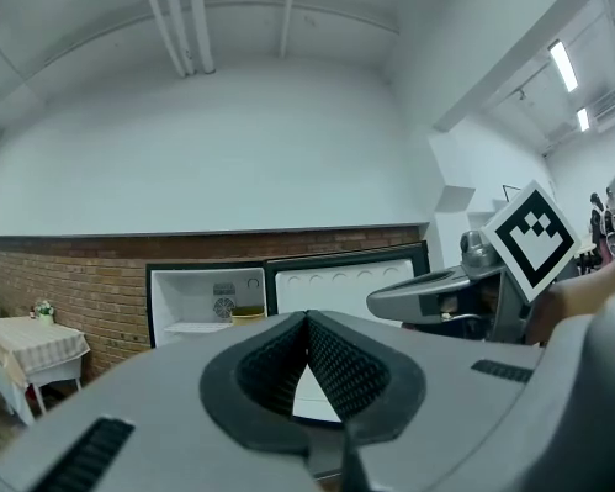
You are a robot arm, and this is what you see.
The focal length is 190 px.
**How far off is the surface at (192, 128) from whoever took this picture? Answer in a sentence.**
The distance from the camera to the surface at (192, 128) comes out to 97.5 centimetres.

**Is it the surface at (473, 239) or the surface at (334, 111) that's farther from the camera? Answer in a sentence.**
Comparing the surface at (473, 239) with the surface at (334, 111), the object at greater depth is the surface at (334, 111).

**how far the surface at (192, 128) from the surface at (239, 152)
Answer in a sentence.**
A straight line from the surface at (192, 128) to the surface at (239, 152) would be 40.3 centimetres long.

